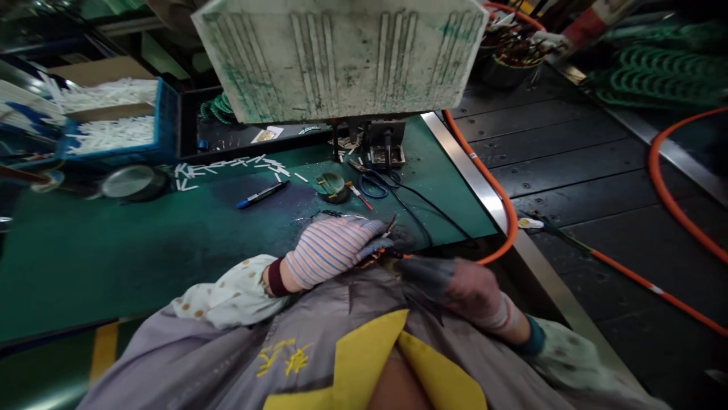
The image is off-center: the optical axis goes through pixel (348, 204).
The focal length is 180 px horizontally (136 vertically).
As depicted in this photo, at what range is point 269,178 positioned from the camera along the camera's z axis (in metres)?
0.43

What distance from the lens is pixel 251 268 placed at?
24.4 cm

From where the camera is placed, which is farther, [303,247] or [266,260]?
[266,260]

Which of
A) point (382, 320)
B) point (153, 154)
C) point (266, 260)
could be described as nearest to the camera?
point (382, 320)

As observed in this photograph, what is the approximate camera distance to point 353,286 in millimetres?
307

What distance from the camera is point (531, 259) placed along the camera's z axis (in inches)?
13.57

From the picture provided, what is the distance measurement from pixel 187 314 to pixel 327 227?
0.23m

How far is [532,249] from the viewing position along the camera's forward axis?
35.2 centimetres

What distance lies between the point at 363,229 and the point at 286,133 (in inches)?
16.59

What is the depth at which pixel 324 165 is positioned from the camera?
1.418 ft

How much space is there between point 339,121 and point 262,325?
43.1 cm

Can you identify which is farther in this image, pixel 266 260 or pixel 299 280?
pixel 266 260

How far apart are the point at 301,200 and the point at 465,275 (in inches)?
13.09

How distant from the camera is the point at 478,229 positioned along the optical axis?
0.36 metres

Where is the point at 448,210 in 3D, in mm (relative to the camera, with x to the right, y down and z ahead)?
(211, 16, 380)

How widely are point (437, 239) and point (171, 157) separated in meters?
0.62

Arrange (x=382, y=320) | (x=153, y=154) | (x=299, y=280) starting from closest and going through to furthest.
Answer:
1. (x=382, y=320)
2. (x=299, y=280)
3. (x=153, y=154)

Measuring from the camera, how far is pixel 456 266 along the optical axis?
0.698 feet

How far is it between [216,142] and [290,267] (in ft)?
1.60

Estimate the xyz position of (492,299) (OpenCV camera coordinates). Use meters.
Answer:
(0.153, 0.132, 0.191)

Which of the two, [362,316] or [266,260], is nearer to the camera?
[362,316]

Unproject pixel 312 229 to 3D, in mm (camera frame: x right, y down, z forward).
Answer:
(-47, 42, 231)

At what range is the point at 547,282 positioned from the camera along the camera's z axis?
0.33 m
